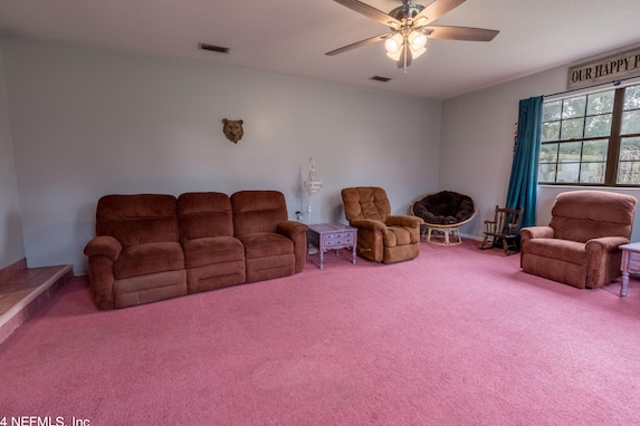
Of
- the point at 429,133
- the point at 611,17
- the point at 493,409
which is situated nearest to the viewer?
the point at 493,409

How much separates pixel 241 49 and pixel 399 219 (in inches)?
121

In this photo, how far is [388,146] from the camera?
17.6 ft

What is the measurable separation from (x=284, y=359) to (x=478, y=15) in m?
3.35

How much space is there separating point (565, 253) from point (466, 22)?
2656 mm

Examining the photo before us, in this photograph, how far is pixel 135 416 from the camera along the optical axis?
4.90ft

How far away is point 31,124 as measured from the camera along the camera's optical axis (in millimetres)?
3193

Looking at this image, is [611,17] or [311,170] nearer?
[611,17]

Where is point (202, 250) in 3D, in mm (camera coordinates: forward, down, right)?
(2997, 381, -1206)

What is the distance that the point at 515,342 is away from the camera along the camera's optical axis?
2100 mm

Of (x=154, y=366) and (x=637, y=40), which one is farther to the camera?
(x=637, y=40)

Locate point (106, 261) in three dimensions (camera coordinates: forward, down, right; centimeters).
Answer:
(258, 42, -188)

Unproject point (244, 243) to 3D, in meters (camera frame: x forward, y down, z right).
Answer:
(3.29, 0.34, -0.86)

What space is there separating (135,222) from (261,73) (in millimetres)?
2612

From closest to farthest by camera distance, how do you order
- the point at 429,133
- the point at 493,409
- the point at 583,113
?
the point at 493,409
the point at 583,113
the point at 429,133

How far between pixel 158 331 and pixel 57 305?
4.15 ft

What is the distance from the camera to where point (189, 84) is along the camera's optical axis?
375 cm

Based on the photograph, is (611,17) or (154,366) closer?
(154,366)

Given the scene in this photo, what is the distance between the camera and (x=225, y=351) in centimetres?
202

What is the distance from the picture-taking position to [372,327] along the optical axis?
2.33 metres

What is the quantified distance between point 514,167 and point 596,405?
3.78 m

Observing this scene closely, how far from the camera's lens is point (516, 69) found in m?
4.06

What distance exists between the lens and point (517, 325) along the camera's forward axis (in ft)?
7.69
